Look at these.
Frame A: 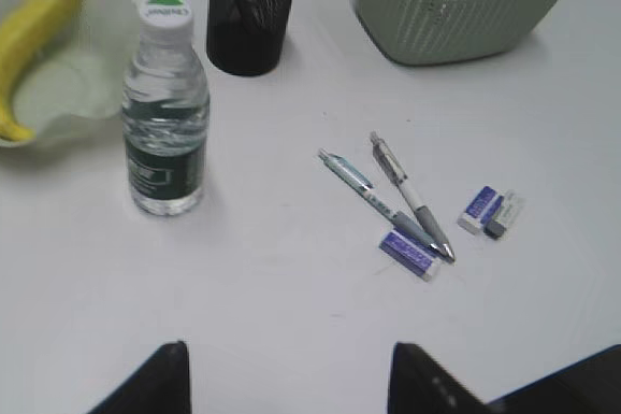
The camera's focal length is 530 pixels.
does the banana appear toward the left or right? left
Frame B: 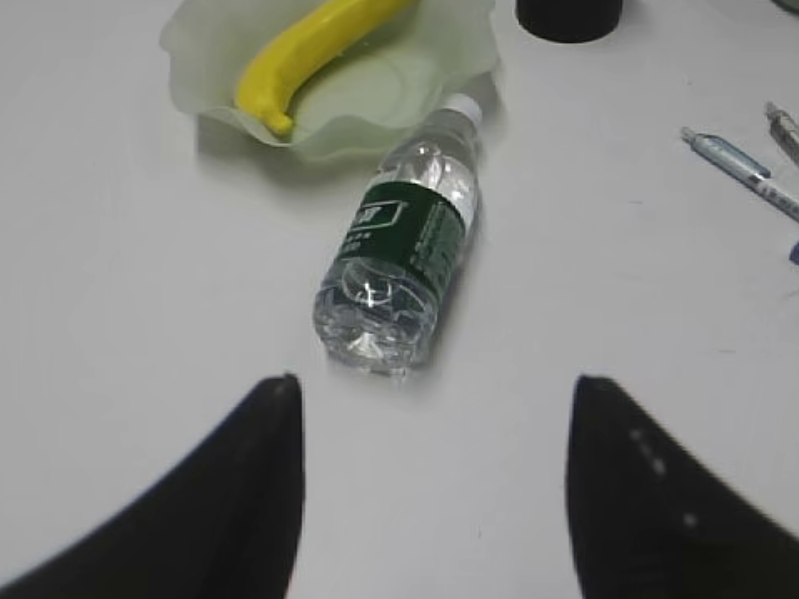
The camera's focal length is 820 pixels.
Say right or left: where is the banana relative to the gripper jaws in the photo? left
